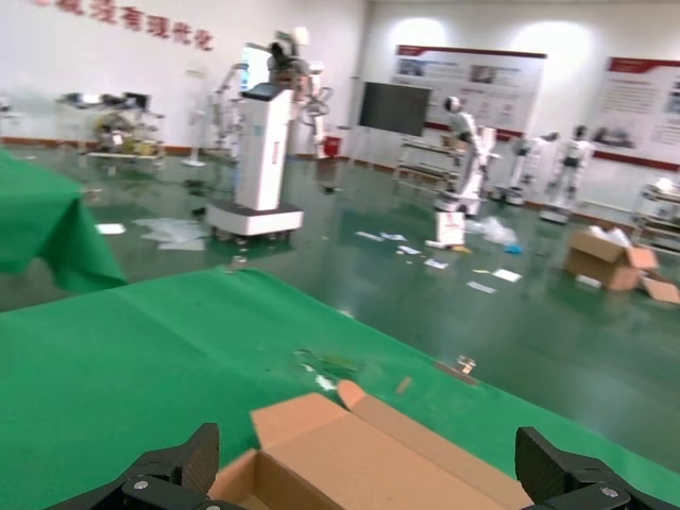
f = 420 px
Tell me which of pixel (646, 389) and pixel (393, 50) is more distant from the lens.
pixel (393, 50)
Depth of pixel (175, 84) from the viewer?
approx. 543 cm
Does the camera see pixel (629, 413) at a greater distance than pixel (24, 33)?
no
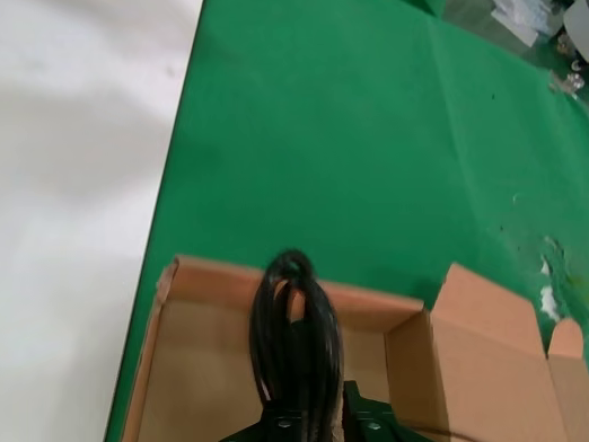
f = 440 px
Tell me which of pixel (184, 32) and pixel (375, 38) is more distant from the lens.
pixel (375, 38)
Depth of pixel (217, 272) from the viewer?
approx. 26 cm
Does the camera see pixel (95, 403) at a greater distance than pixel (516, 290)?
no
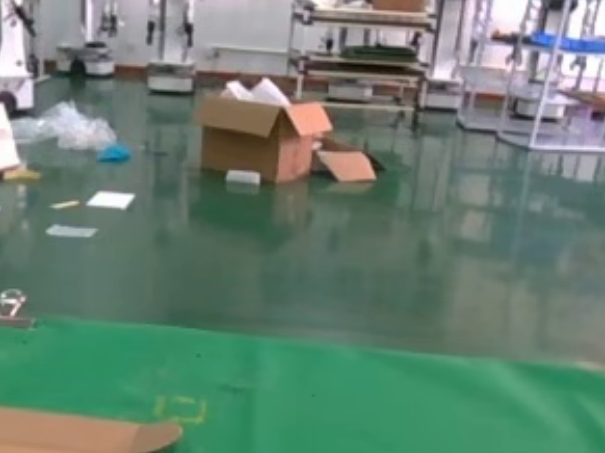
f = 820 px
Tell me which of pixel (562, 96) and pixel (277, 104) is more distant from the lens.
pixel (562, 96)
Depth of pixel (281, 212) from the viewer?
approx. 373 cm
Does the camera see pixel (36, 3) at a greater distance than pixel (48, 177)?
yes
